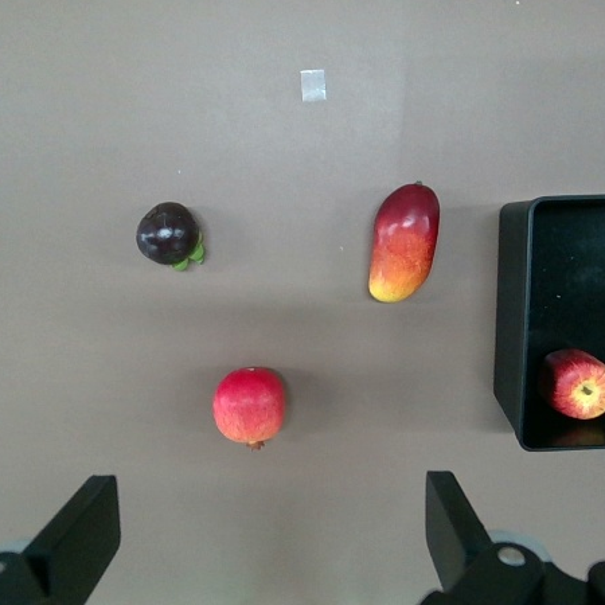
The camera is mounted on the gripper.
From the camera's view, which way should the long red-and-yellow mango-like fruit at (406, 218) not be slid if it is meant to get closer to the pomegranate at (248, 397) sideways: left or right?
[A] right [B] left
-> [A] right
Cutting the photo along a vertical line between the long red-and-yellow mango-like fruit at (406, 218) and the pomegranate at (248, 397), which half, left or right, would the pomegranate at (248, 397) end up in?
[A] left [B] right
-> [A] left
